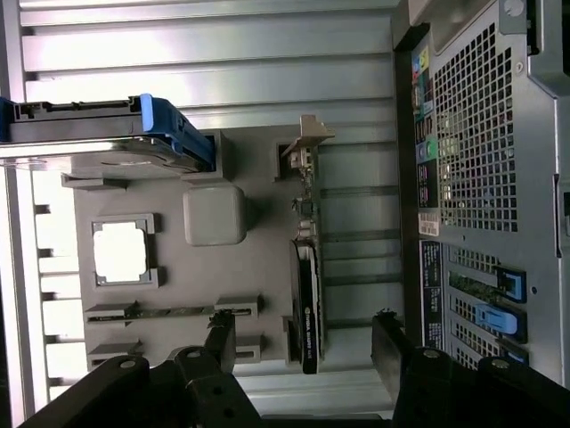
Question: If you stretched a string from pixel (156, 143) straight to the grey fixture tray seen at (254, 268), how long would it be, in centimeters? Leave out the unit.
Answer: 16.8

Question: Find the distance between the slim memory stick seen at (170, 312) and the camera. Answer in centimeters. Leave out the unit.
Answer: 30.0

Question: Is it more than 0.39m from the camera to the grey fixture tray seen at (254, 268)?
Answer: no

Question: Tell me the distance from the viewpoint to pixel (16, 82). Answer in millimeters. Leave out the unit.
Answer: 315

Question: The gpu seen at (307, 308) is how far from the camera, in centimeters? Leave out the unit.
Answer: 23.8

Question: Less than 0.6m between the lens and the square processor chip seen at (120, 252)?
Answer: yes

